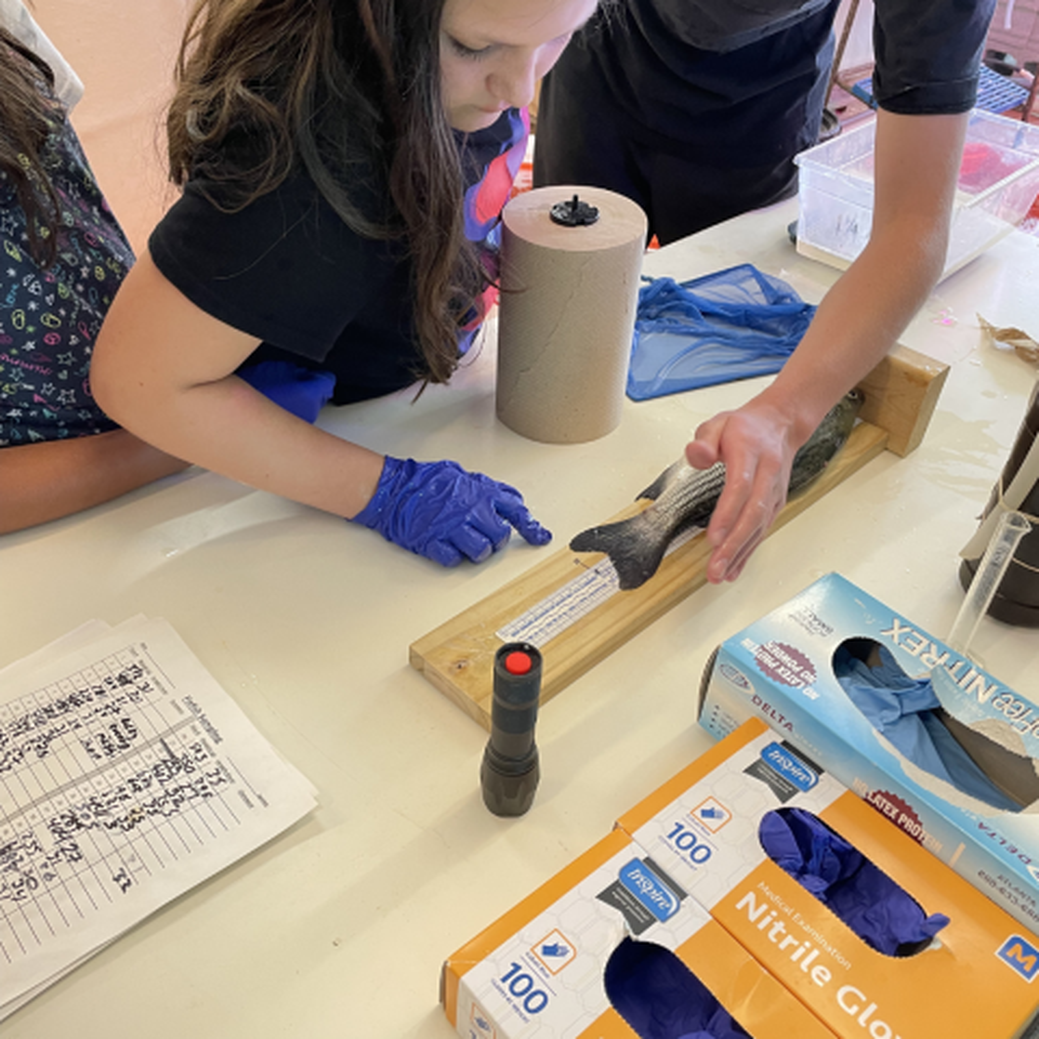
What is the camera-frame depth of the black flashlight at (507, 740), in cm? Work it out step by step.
Edges: (514, 642), (509, 816)
Physical size across the view ≈ 10.7 cm
Size in pixels = √((514 - 509)² + (816 - 642)²) = 174 px
Focal length ≈ 910 px
Distance from the camera = focal length × physical size / size in pixels = 910 × 10.7 / 174 = 56.0 cm
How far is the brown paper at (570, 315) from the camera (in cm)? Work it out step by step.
Edges: (572, 185), (562, 445)
Physical size across the view ≈ 24.6 cm
Size in pixels = √((572 - 562)² + (445 - 185)²) = 260 px
Distance from the camera = focal length × physical size / size in pixels = 910 × 24.6 / 260 = 86.1 cm
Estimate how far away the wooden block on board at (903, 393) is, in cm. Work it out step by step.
Edges: (929, 356), (888, 450)
Physical size across the view ≈ 10.2 cm
Size in pixels = √((929 - 888)² + (450 - 356)²) = 103 px
Distance from the camera = focal length × physical size / size in pixels = 910 × 10.2 / 103 = 90.1 cm
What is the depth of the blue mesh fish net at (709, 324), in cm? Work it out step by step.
Edges: (633, 336), (814, 312)
Physical size across the view ≈ 21.7 cm
Size in pixels = √((814 - 633)² + (336 - 312)²) = 183 px
Distance from the camera = focal length × physical size / size in pixels = 910 × 21.7 / 183 = 107.9 cm
